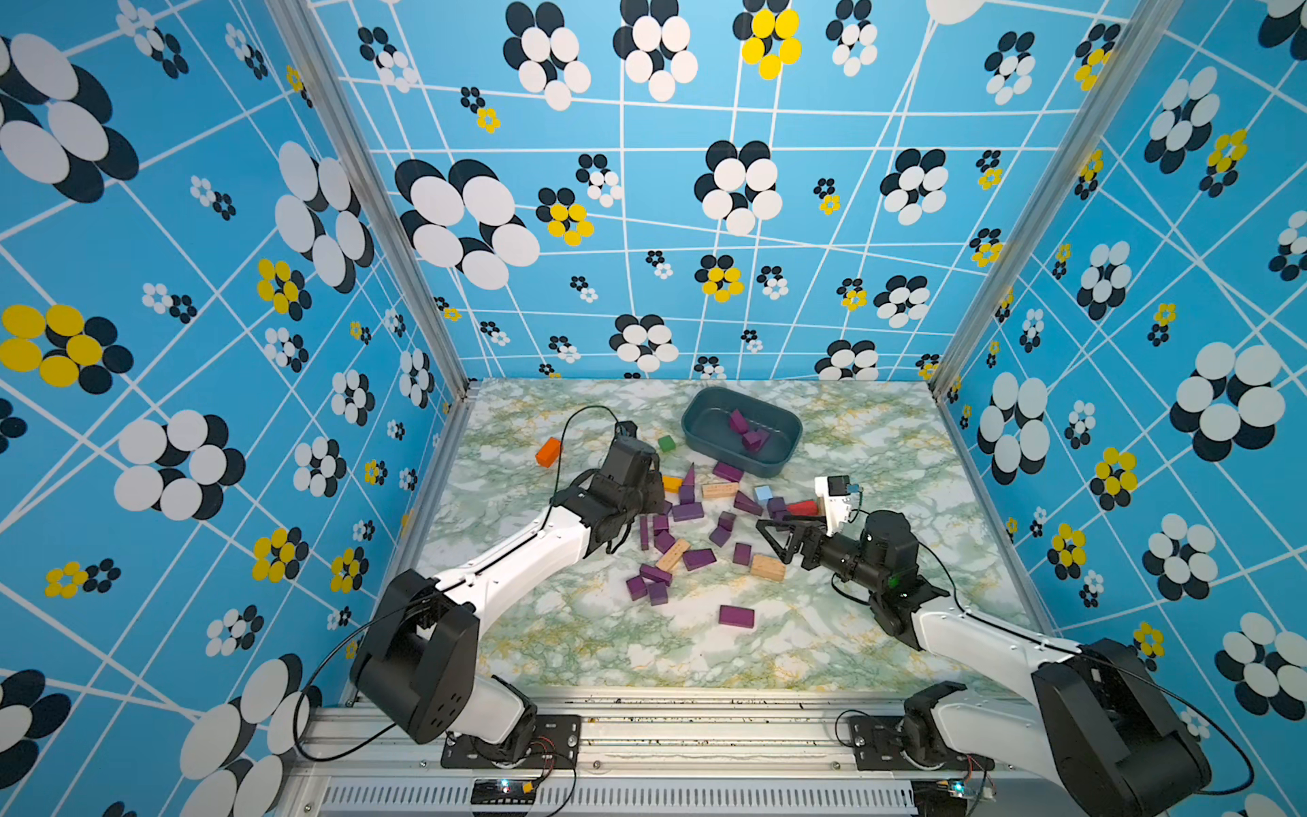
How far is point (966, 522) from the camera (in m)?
0.987
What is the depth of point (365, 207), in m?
0.888
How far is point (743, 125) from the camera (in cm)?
83.9
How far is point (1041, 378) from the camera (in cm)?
94.2
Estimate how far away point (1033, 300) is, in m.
0.951
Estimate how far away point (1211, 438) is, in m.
0.643
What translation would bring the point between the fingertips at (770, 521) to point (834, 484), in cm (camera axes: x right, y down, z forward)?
8.2, -7.1, -8.0
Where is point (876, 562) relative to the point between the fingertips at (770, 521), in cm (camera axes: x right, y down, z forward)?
11.4, 2.6, -15.4
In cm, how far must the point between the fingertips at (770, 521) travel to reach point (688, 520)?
21.1
